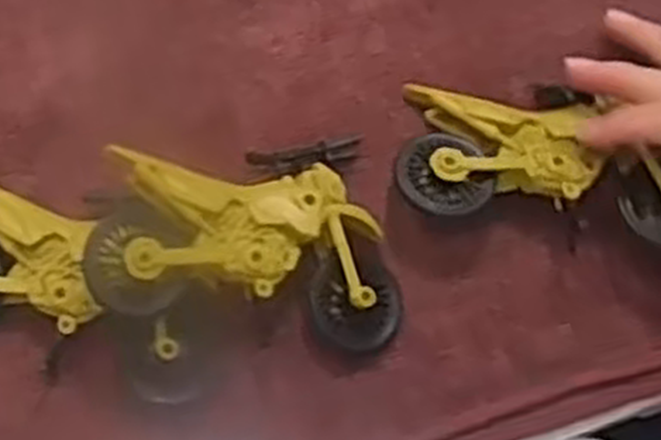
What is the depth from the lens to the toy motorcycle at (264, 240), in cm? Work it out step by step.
Opposite edges: (86, 247), (400, 323)
Physical size across the line of sight ~ 11.9 cm
Size in pixels = sqrt((400 - 86)**2 + (323 - 247)**2) = 323 px
Focal length ~ 1000 px
Depth = focal length * physical size / size in pixels = 1000 * 11.9 / 323 = 36.8 cm
